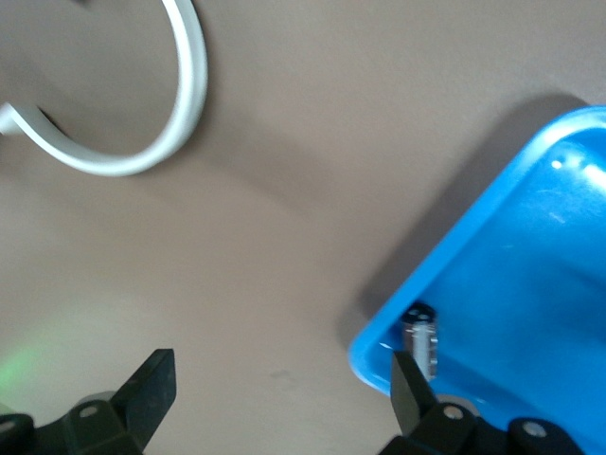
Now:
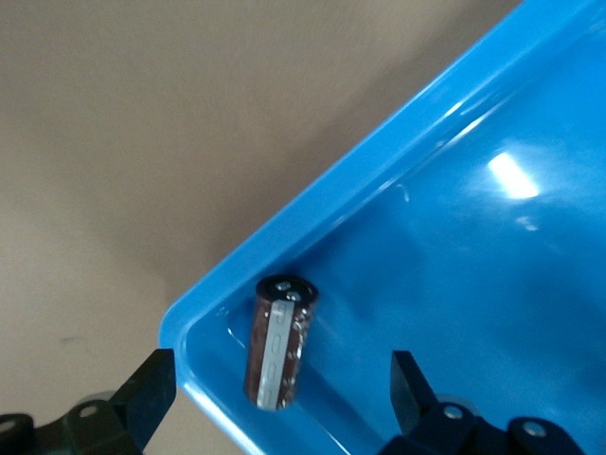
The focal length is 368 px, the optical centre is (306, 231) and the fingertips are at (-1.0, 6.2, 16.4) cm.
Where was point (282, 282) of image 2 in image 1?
[413, 310]
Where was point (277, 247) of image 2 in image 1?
[412, 298]
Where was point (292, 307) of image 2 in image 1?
[424, 323]
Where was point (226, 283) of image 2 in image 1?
[382, 322]
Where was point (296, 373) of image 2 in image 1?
[437, 358]
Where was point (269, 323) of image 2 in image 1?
[413, 336]
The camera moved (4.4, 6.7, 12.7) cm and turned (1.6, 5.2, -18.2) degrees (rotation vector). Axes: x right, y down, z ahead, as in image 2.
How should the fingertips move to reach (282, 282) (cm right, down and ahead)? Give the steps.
Match in image 1: (413, 310)
Lens distortion: small
Without the rotation = (413, 310) rotated by (-1.6, -5.2, 18.2) degrees = (348, 343)
Shift in x = 348 - 282 = 66 px
Pixels from centre = 348 - 306 = 42 px
Depth = (focal length · move right - pixels from centre · move ahead) / shift = (368 · 4.4 - 42 · 12.7) / 66 = (1619.2 - 533.4) / 66 = 1085.8 / 66 = 16.5 cm
Right of the camera = (x - centre x) · depth / focal length = (282 - 306) · 16.5 / 368 = -1.1 cm
Down from the camera = (y - centre y) · depth / focal length = (282 - 231) · 16.5 / 368 = 2.3 cm
Offset = (right, down, depth) - fingertips = (-1.1, 2.3, 16.5) - (-1.0, 6.2, 16.4) = (-0.1, -3.9, 0.1) cm
Between the fingers? no
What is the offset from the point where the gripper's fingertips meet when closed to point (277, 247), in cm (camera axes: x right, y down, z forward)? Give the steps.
Match in image 1: (412, 298)
Lens distortion: small
Without the rotation = (412, 298) rotated by (-1.6, -5.2, 18.2) degrees = (351, 331)
Shift in y = 331 - 247 = 84 px
Pixels from centre = 331 - 231 = 100 px
Depth = (focal length · move down - pixels from centre · move ahead) / shift = (368 · 6.7 - 100 · 12.7) / 84 = (2465.6 - 1270) / 84 = 1195.6 / 84 = 14.2 cm
Right of the camera = (x - centre x) · depth / focal length = (277 - 306) · 14.2 / 368 = -1.1 cm
Down from the camera = (y - centre y) · depth / focal length = (247 - 231) · 14.2 / 368 = 0.6 cm
Offset = (right, down, depth) - fingertips = (-1.1, 0.6, 14.2) - (-1.0, 6.2, 16.4) = (-0.1, -5.6, -2.2) cm
Between the fingers? no
